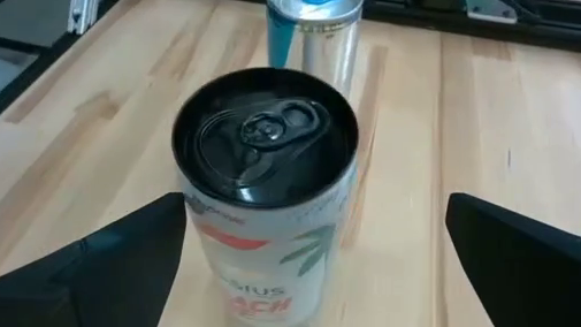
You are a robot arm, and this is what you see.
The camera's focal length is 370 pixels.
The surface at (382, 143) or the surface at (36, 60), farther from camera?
surface at (36, 60)
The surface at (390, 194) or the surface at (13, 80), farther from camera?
surface at (13, 80)
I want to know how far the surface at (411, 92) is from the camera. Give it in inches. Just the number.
13.7
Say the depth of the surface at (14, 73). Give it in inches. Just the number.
14.0
